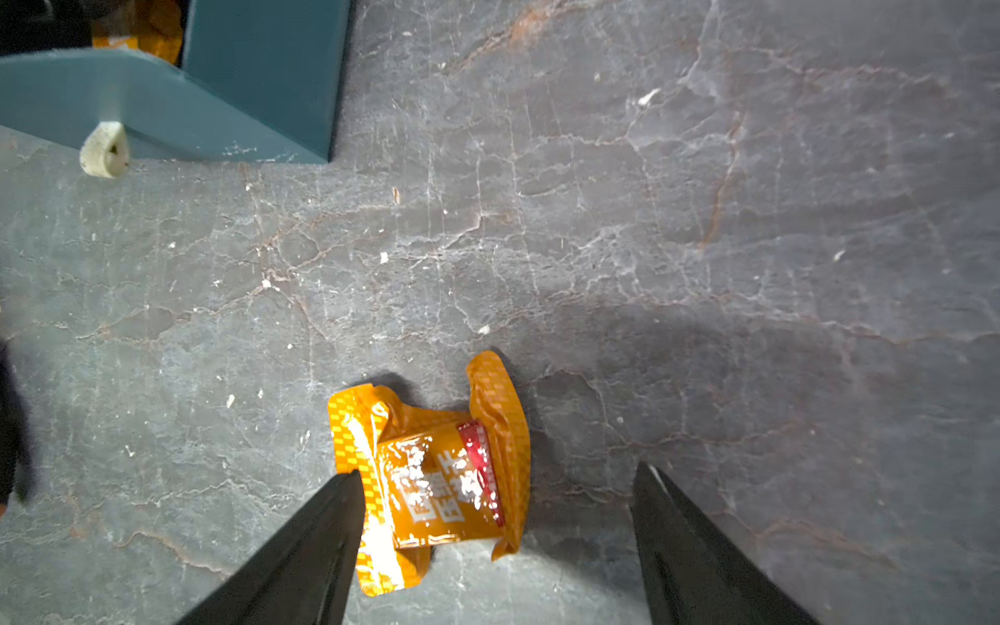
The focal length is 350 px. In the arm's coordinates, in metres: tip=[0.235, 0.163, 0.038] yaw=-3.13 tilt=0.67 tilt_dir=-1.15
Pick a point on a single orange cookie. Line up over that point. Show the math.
Single orange cookie: pixel (438, 471)
Spot straight below the gripper: (506, 485)
Offset right in the picture: about -0.022 m
Offset up in the picture: about 0.003 m
Picture right, in the arm's axes = (cos(yaw), sin(yaw)) = (cos(-3.13), sin(-3.13)) = (-1.000, -0.012)
Picture up, in the arm's axes = (-sin(yaw), cos(yaw)) = (0.012, -1.000)
Move = offset right * picture right + offset up * picture up = -0.022 * (-1.000, -0.012) + 0.003 * (0.012, -1.000) = (0.022, -0.003) m
New position = tip + move = (0.235, 0.163) + (0.022, -0.003) = (0.257, 0.160) m
Distance to move = sqrt(0.022^2 + (-0.003)^2) = 0.022 m
Lined up before moving (within 0.02 m)? 0.022 >= 0.02, so no
